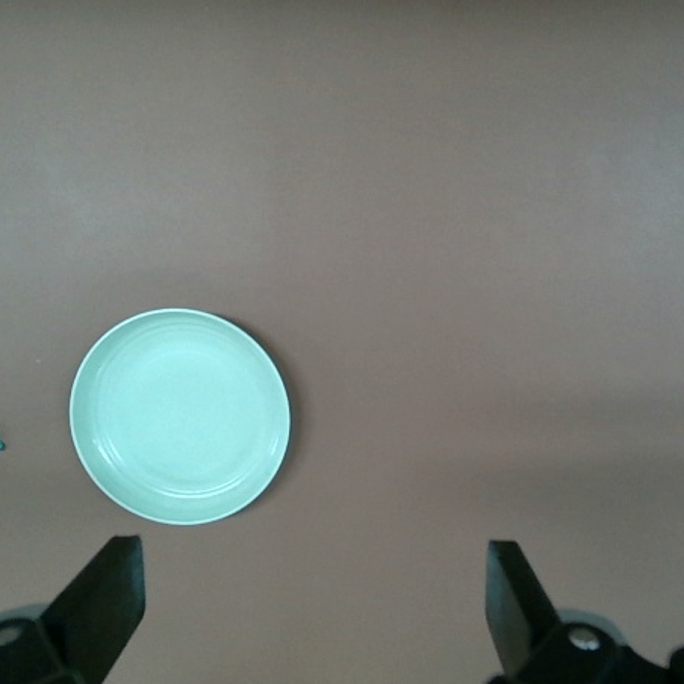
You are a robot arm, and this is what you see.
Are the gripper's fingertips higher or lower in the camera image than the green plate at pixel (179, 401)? Lower
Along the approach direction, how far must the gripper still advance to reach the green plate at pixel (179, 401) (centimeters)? 38.0 centimeters
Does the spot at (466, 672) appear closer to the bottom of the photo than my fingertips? Yes
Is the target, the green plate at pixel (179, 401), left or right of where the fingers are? Left
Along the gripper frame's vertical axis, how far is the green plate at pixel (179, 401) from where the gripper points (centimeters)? Down by 4.2 centimeters
